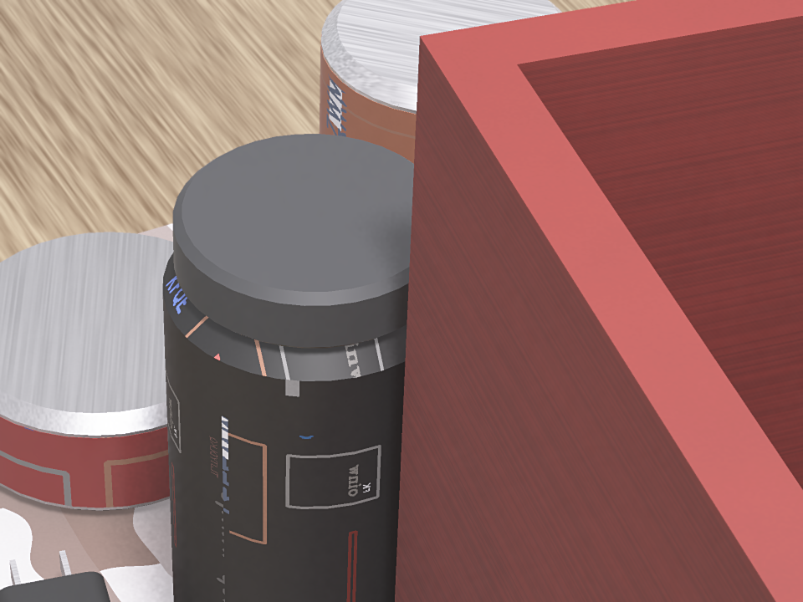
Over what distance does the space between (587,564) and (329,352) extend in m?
0.110

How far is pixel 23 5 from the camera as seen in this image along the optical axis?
200.6cm

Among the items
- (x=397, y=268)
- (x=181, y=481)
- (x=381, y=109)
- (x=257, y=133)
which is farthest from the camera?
(x=257, y=133)

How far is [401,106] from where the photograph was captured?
62.1 cm

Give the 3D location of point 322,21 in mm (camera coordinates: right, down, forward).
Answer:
(-63, -222, 2002)

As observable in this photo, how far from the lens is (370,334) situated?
20.41 inches

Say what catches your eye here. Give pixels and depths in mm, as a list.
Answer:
- jar [288,371]: 519 mm

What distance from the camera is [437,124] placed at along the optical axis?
1.512 ft

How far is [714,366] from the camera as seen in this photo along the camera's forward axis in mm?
392

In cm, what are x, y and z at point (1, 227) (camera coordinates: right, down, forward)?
(-28.3, -5.2, 178.2)

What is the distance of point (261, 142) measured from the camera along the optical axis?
0.549m

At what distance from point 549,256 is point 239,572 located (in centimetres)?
17.0

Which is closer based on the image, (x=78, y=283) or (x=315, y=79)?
(x=78, y=283)

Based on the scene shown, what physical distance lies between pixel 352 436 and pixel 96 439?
0.142 metres

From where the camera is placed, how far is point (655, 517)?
39.2 centimetres

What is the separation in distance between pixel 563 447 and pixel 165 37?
1581 millimetres

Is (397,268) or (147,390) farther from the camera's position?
(147,390)

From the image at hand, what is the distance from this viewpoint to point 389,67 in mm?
627
